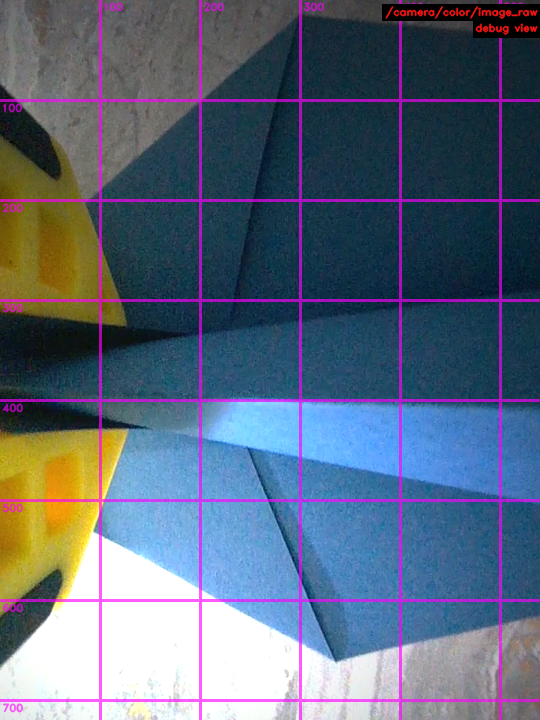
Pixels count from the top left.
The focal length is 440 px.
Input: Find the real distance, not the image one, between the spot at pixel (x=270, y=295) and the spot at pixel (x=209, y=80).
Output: approximately 4.5 centimetres
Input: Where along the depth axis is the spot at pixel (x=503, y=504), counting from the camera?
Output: approximately 7.5 centimetres
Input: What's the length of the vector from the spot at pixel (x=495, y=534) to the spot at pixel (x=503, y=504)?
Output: approximately 0.6 centimetres
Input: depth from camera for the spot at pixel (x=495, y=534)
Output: approximately 7.6 centimetres
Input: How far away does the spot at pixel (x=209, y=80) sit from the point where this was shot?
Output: approximately 8.7 centimetres
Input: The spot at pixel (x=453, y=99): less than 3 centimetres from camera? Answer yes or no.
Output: no
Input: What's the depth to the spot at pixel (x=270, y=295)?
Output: approximately 8.3 centimetres
